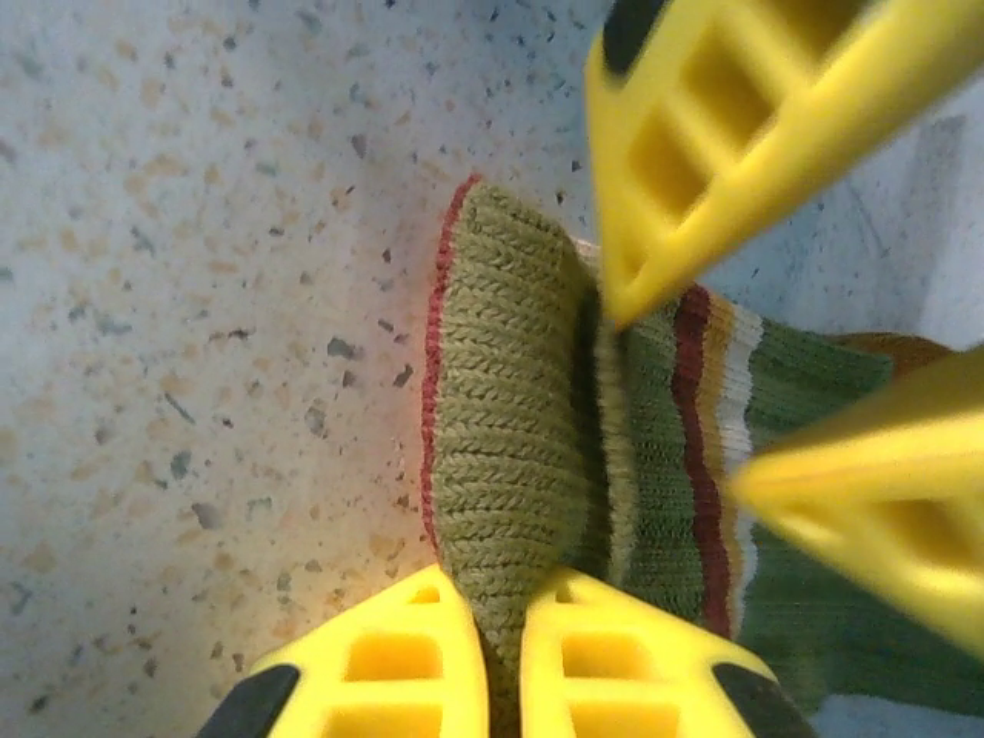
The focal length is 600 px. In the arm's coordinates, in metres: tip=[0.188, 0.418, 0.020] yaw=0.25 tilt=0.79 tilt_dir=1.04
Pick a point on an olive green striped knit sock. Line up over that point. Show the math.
Olive green striped knit sock: pixel (500, 431)
Going straight down, the gripper lands at: (470, 584)
Offset right in the picture: about -0.006 m (measured parallel to the ground, though from here the point appears right of the landing spot)
Offset up in the picture: about 0.026 m
Picture right, in the arm's axes = (cos(yaw), sin(yaw)) = (cos(0.25), sin(0.25)) = (0.969, 0.247)
Picture up, in the arm's axes = (-sin(yaw), cos(yaw)) = (-0.247, 0.969)
Move = offset right * picture right + offset up * picture up = -0.006 * (0.969, 0.247) + 0.026 * (-0.247, 0.969) = (-0.012, 0.024) m
New position = tip + move = (0.188, 0.418) + (-0.012, 0.024) = (0.176, 0.442) m
Length of the move = sqrt((-0.012)^2 + 0.024^2) = 0.027 m
Lined up already (within 0.02 m)? 0.027 >= 0.02, so no
